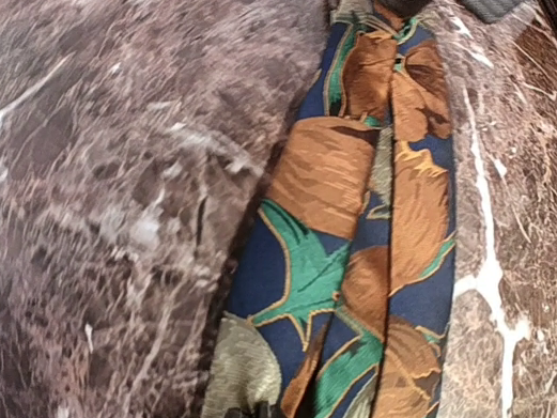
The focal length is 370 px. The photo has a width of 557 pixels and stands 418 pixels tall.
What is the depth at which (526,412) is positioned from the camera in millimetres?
112

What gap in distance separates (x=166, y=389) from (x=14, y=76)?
0.499ft

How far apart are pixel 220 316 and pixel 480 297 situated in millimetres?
99

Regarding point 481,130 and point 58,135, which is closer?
point 58,135

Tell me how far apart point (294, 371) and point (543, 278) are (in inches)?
4.89

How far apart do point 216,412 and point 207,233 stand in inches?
2.25

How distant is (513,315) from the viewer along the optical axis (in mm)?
126

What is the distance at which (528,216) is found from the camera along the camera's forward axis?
0.146m

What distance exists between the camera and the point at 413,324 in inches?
4.39

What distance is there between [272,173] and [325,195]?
23 millimetres

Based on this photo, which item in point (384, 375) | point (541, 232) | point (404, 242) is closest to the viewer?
point (384, 375)

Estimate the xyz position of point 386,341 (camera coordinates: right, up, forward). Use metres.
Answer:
(0.035, -0.042, 0.108)

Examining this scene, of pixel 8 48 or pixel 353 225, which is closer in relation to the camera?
pixel 353 225

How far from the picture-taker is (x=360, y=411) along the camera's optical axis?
97 mm

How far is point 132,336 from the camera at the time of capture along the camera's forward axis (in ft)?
0.338

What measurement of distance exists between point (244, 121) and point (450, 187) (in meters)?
0.084

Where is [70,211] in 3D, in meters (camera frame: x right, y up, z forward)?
(-0.073, 0.000, 0.114)

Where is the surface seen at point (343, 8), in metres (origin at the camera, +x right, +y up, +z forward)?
(0.034, 0.099, 0.161)

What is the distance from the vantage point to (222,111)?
13.9cm

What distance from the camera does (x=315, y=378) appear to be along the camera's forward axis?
0.097m

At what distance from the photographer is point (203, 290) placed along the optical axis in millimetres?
113

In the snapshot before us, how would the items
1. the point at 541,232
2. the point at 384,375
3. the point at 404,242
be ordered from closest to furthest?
the point at 384,375 < the point at 404,242 < the point at 541,232

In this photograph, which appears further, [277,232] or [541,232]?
[541,232]
